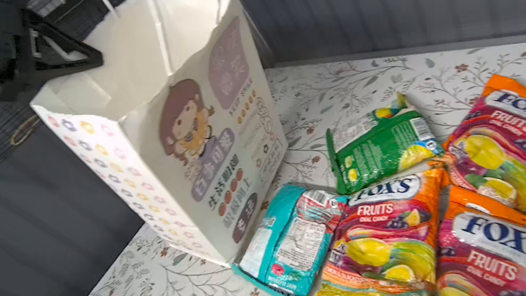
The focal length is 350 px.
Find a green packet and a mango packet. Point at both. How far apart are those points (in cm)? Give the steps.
Green packet: at (386, 142), depth ≈ 45.6 cm
Mango packet: at (514, 144), depth ≈ 35.7 cm
Difference in the image plane ≈ 10.7 cm
Depth difference = 45.6 − 35.7 = 9.9 cm
Distance = √(difference in the image plane² + depth difference²) = √(10.7² + 9.9²) = 14.6 cm
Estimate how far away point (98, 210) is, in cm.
68.5
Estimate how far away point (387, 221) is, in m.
0.376
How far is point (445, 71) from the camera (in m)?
0.536
